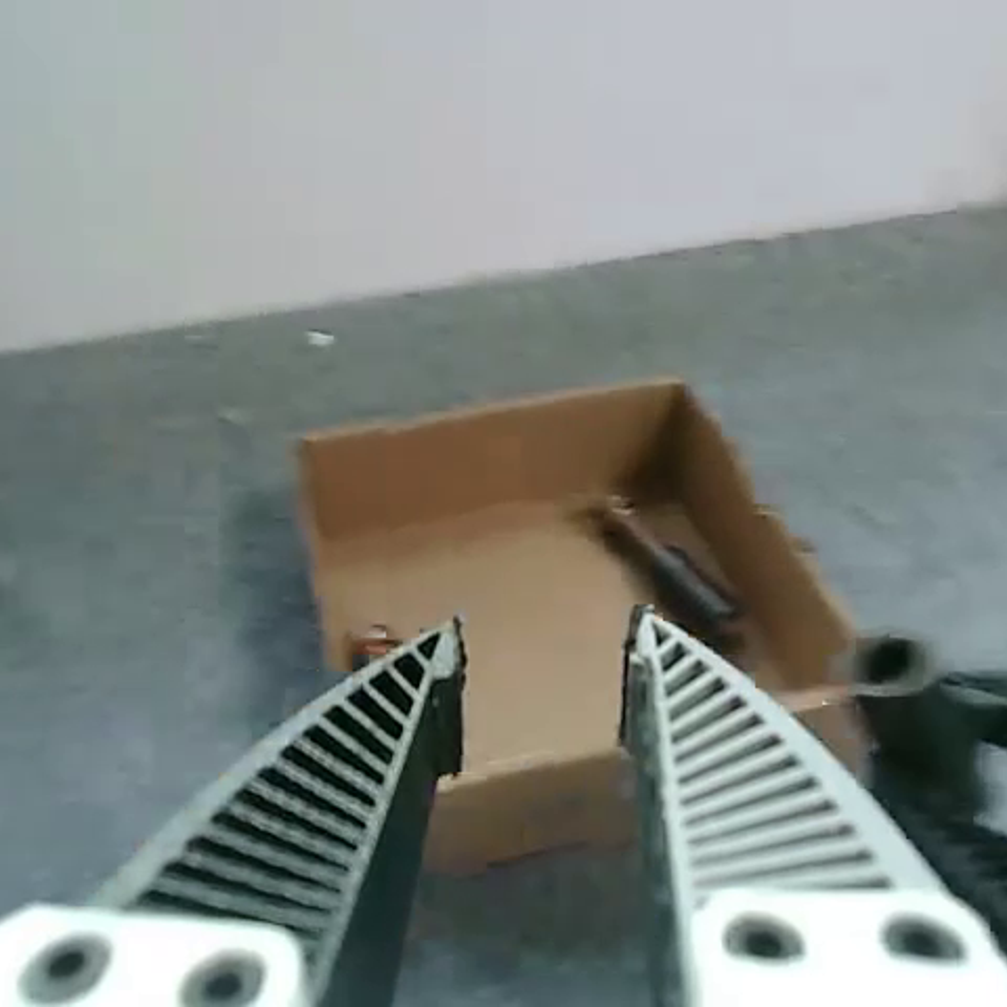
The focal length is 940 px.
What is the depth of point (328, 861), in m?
0.086
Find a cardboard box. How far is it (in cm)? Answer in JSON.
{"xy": [443, 515], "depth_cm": 38.1}
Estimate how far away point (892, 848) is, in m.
0.080
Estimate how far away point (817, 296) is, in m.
0.494
